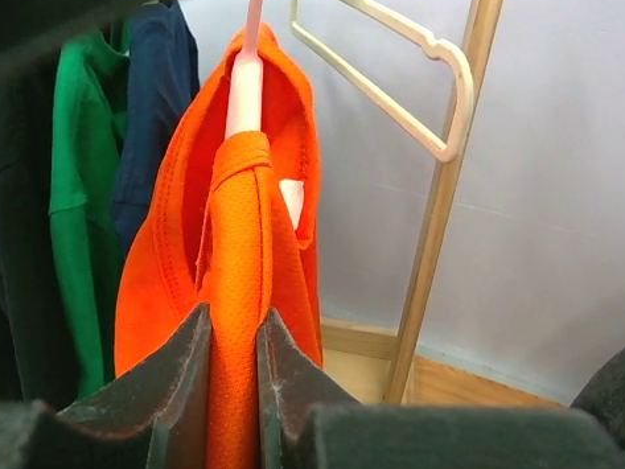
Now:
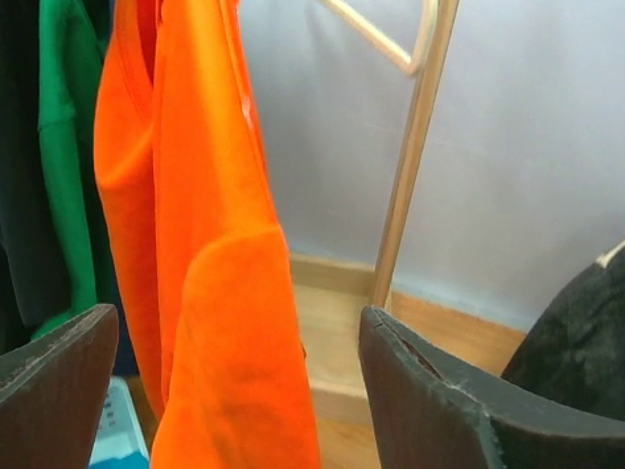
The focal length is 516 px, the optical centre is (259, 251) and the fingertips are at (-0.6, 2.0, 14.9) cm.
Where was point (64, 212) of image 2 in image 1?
[74, 297]
